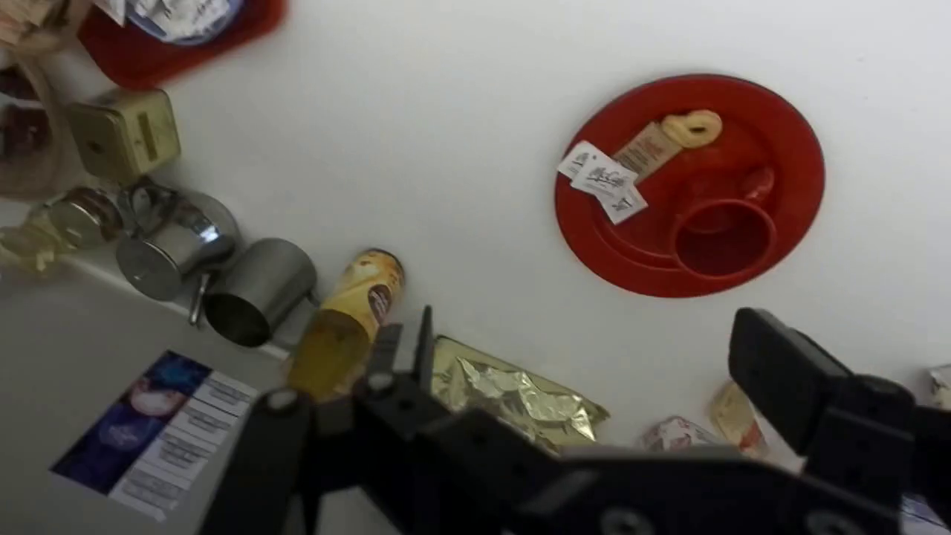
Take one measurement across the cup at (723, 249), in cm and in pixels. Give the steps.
Actual size ≈ 8.5 cm
Edge pixels: (723, 198), (723, 279)
Size in pixels = 279 - 198 = 81 px
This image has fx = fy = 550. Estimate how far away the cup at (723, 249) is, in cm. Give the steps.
Depth = focal length · actual size / size in pixels = 550 · 8.5 / 81 = 57.7 cm
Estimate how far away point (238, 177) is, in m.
0.720
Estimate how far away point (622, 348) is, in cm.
72.2
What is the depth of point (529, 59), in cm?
54.8
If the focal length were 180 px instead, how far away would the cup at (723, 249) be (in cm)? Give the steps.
Depth = focal length · actual size / size in pixels = 180 · 8.5 / 81 = 18.9 cm
